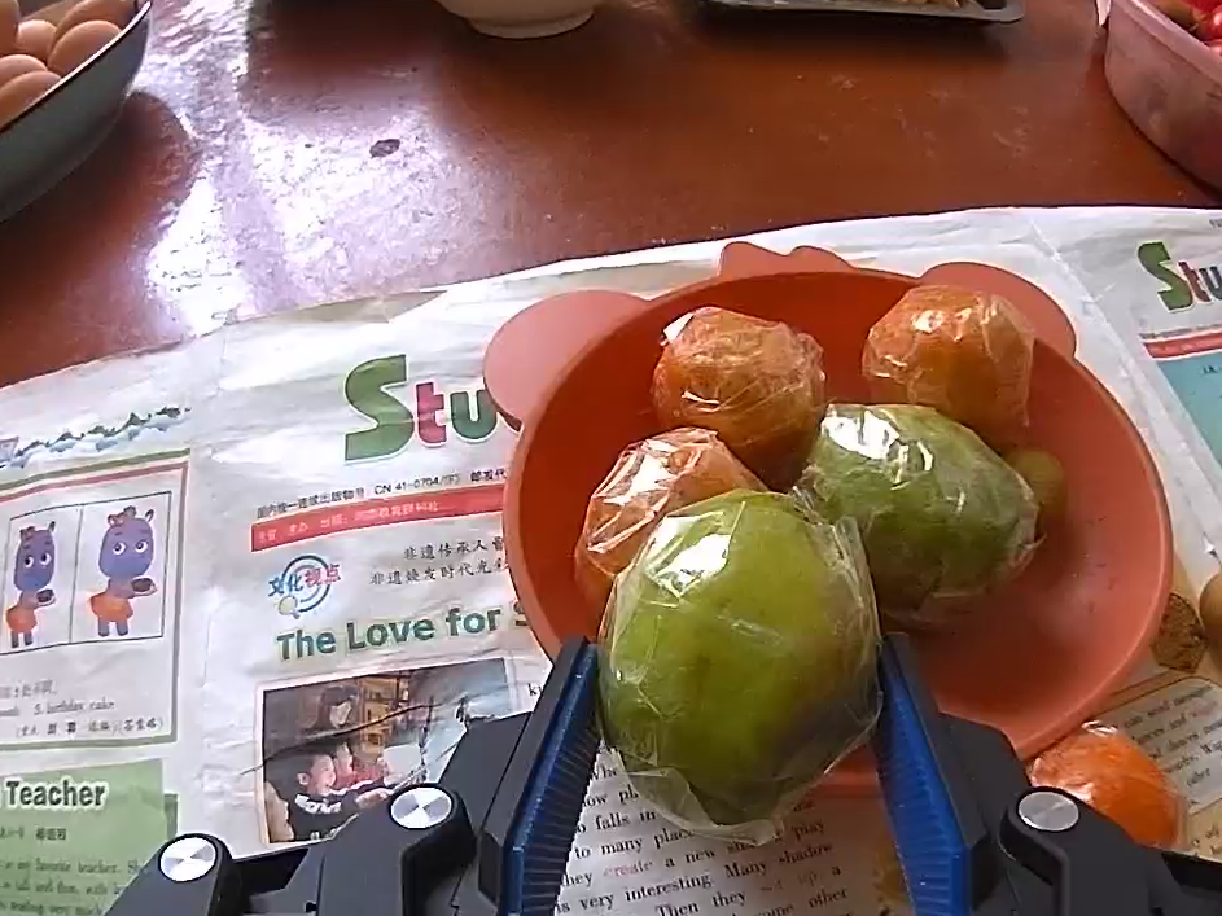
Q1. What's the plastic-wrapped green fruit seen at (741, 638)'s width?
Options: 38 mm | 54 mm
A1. 38 mm

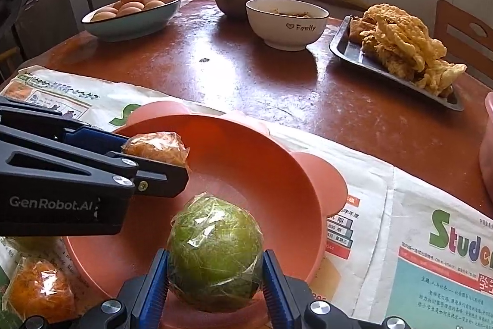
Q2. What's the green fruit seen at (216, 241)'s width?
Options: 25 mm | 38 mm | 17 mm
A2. 38 mm

